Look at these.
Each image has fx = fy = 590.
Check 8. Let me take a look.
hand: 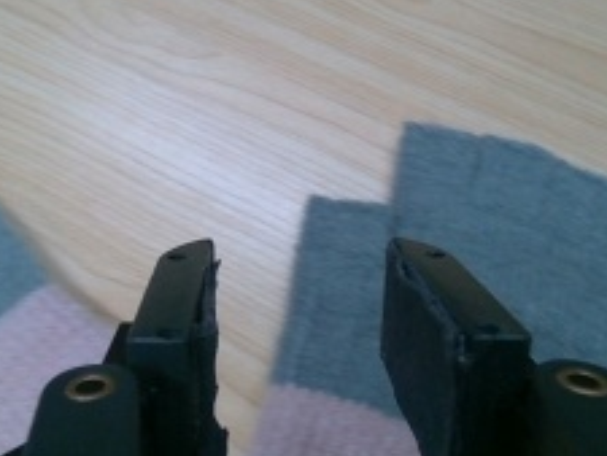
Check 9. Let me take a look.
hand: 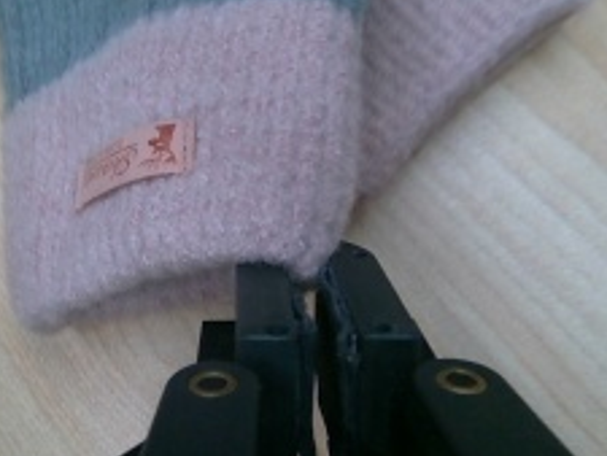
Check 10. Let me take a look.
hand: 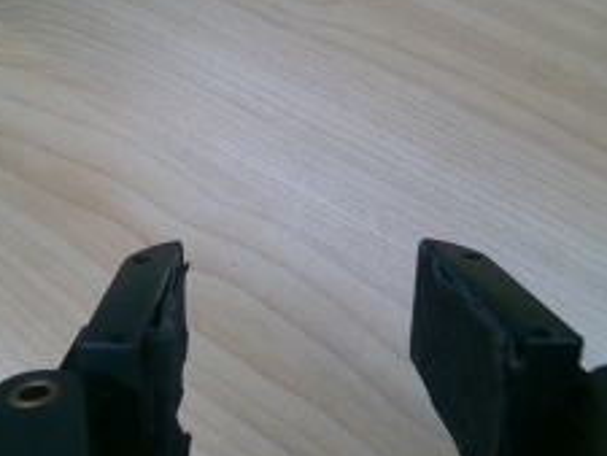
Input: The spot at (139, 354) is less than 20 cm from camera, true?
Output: yes
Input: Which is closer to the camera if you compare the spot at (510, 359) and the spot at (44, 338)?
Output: the spot at (510, 359)
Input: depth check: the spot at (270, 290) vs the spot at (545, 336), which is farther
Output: the spot at (270, 290)
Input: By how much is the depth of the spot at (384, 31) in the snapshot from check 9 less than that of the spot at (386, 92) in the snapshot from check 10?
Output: 9.4 cm
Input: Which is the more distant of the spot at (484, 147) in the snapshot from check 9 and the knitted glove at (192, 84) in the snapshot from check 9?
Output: the spot at (484, 147) in the snapshot from check 9
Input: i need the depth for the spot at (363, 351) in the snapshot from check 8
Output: 18.0 cm
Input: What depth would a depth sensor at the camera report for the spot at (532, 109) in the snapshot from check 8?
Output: 22.1 cm
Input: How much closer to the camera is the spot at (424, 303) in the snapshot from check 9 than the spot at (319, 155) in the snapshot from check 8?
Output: 8.0 cm
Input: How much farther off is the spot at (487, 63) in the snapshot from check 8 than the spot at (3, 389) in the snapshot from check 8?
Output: 6.0 cm
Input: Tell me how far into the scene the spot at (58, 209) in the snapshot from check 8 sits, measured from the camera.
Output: 20.7 cm
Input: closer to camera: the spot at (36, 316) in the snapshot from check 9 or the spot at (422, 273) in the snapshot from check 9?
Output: the spot at (36, 316) in the snapshot from check 9
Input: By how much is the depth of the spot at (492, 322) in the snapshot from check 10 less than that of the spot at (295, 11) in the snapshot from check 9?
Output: 2.1 cm
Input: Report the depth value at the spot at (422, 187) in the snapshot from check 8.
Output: 20.6 cm
